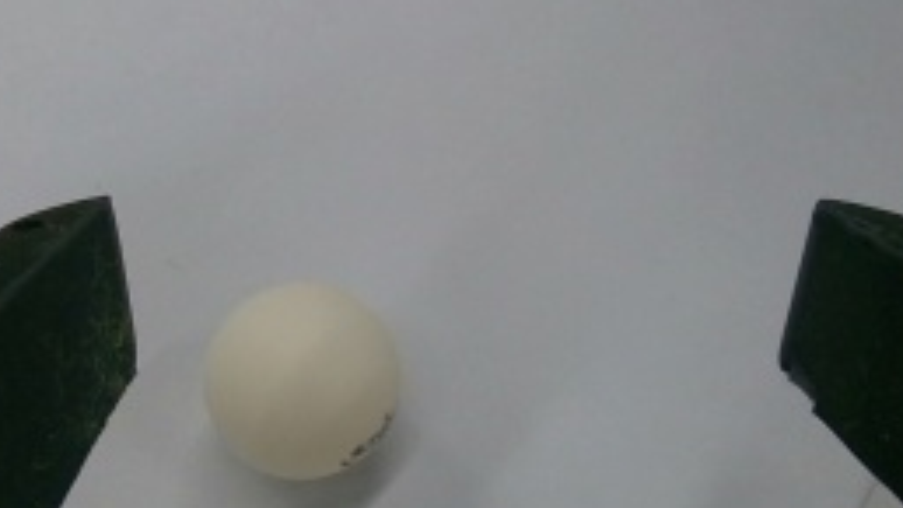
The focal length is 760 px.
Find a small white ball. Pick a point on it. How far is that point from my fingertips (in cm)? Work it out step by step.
Where the fingertips would meet: at (442, 268), depth ≈ 10.8 cm
Small white ball: at (302, 359), depth ≈ 14.1 cm
Ahead = object depth - fingertip depth = 14.1 - 10.8 = 3.3 cm
Right of the fingertips ≈ -2.4 cm
Down from the fingertips ≈ 1.5 cm
Distance = √(ahead² + right² + down²) = √(3.3² + (-2.4)² + 1.5²) = 4.3 cm
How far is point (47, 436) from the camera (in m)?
0.079
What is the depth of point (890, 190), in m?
0.223
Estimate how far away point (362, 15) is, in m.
0.244
